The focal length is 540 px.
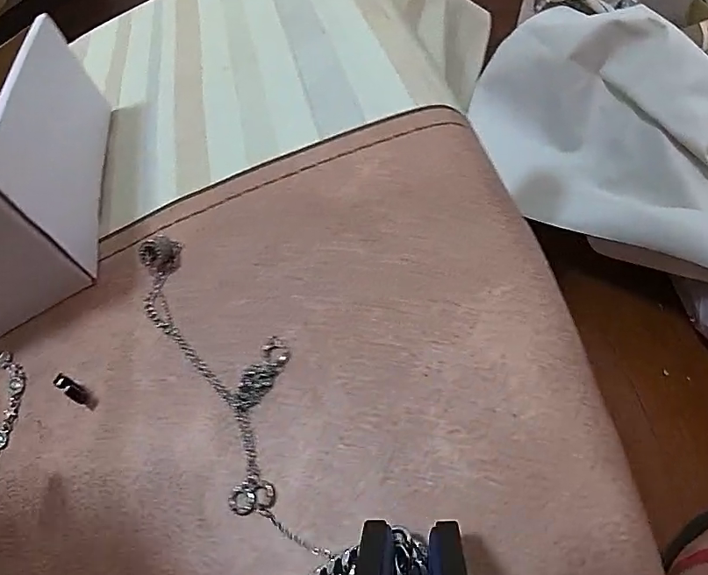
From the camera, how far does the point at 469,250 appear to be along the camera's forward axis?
0.540 feet

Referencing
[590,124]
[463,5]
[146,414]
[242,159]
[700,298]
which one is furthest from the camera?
[590,124]

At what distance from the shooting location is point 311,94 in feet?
0.73

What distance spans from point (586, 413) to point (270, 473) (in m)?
0.09

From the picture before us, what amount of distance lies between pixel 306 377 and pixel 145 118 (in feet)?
0.56

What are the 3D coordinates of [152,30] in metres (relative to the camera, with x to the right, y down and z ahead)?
(-0.130, -0.170, 0.303)

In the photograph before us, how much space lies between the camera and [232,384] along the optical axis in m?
0.16

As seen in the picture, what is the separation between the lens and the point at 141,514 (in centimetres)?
14.5

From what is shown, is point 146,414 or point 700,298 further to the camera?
point 700,298

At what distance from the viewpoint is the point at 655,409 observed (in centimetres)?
53.0

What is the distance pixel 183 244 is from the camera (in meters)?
0.19

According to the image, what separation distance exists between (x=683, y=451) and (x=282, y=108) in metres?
0.54

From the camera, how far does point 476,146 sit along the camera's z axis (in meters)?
0.19

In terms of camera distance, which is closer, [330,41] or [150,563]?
[150,563]

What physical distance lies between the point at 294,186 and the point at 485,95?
549 mm

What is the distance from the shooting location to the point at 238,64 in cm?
25.0

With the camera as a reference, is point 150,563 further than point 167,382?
No

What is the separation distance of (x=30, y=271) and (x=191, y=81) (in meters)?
0.13

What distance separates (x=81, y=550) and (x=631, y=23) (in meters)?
0.64

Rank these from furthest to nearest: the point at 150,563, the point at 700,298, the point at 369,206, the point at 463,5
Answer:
1. the point at 700,298
2. the point at 463,5
3. the point at 369,206
4. the point at 150,563

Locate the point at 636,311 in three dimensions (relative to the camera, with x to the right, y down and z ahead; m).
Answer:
(0.339, 0.018, 0.594)

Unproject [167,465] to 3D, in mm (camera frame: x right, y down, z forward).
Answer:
(-58, 51, 151)

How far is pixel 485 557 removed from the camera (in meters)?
0.12
